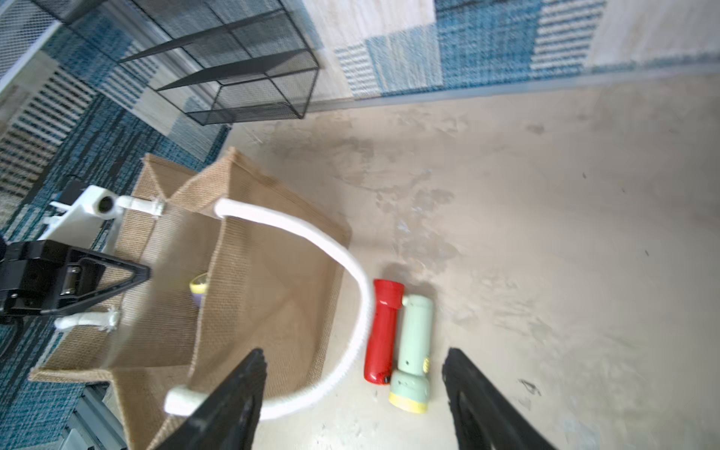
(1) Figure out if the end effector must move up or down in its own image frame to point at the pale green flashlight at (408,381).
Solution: down
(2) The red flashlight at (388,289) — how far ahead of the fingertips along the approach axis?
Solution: around 20 cm
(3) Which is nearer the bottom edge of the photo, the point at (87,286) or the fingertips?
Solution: the fingertips
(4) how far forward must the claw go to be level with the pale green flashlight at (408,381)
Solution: around 12 cm
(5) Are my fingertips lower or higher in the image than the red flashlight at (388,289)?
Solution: lower
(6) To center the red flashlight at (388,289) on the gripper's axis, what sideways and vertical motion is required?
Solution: right by 4 cm, down by 14 cm
